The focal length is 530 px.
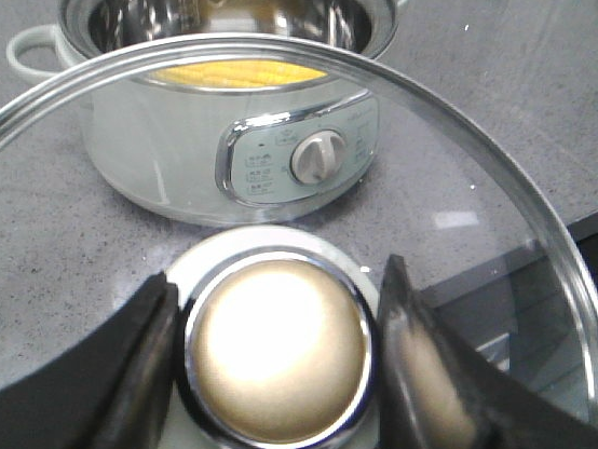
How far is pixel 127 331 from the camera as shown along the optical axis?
91mm

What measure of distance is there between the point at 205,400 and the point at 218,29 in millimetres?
447

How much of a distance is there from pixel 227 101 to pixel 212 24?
0.222 m

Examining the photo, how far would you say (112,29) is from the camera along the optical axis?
0.405 metres

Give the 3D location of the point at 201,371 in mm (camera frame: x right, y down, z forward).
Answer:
(-19, 29, 105)

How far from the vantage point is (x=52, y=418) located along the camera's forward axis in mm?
67

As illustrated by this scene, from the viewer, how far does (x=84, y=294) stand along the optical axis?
35.7 centimetres

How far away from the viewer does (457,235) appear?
41.7cm

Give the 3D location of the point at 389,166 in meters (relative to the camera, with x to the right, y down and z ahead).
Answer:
(0.080, -0.051, 0.468)

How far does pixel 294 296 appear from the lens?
0.365 ft

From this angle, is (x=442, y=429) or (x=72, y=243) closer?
(x=442, y=429)

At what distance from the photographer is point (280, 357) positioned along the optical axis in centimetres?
10.6

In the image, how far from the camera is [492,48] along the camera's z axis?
62.6 centimetres

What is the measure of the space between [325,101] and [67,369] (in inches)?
10.40

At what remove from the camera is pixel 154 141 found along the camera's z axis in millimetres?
330

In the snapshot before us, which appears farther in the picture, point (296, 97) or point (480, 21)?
point (480, 21)

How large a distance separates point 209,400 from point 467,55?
1.956 ft

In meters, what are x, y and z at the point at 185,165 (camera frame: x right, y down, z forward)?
(-0.073, -0.038, 0.337)

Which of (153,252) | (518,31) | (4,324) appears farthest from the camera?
(518,31)

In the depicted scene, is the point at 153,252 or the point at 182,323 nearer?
the point at 182,323

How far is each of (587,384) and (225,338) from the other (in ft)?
0.459

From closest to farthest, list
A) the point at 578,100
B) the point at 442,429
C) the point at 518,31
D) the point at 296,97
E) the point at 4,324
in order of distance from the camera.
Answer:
the point at 442,429
the point at 296,97
the point at 4,324
the point at 578,100
the point at 518,31
